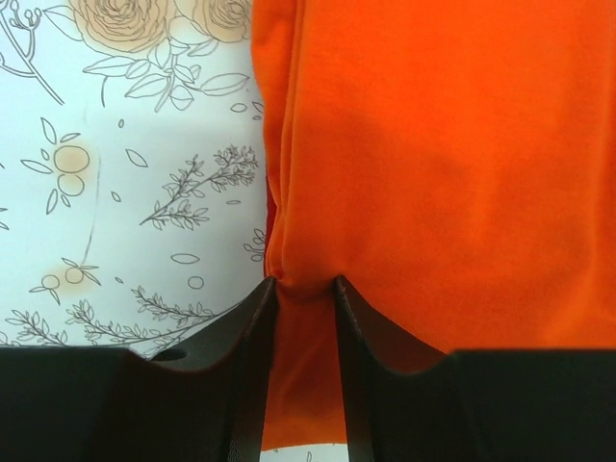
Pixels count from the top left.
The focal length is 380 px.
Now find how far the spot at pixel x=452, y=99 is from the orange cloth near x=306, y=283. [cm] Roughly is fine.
9cm
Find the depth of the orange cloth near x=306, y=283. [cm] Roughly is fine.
13cm
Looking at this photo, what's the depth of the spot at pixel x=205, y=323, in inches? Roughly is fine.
6in
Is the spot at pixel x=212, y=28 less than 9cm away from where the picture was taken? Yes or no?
no
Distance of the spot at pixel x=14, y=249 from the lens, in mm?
147mm
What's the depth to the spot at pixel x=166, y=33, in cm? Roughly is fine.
15cm
